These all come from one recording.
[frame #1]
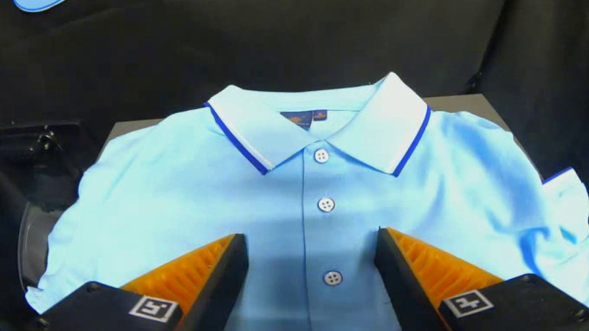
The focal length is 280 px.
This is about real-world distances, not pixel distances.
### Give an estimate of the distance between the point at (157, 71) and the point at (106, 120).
~26.4 cm

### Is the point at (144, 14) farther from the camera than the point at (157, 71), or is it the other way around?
the point at (157, 71)

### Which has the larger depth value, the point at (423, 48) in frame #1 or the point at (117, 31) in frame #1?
the point at (423, 48) in frame #1

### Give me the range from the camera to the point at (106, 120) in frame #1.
~66.8 cm

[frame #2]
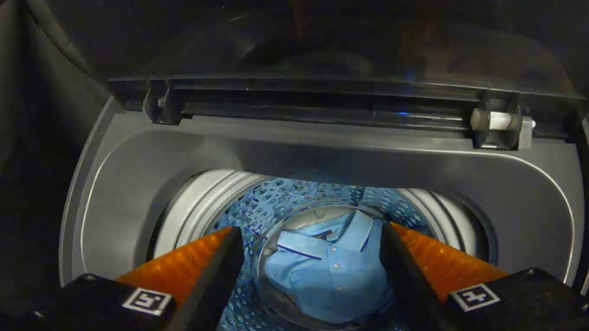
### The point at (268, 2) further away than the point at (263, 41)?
no

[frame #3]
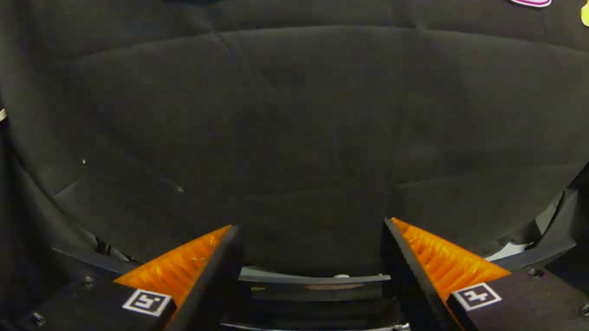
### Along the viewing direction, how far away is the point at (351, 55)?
~37.5 cm

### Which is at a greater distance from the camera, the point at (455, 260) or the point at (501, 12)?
the point at (501, 12)

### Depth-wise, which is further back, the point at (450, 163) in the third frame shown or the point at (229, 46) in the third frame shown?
the point at (450, 163) in the third frame shown

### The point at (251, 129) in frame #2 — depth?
~18.9 cm

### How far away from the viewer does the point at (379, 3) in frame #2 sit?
~9.9 cm

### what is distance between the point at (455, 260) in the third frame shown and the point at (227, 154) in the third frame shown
~44.1 cm

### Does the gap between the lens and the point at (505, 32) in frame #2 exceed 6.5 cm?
yes

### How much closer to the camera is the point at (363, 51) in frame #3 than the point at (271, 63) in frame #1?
22.6 cm

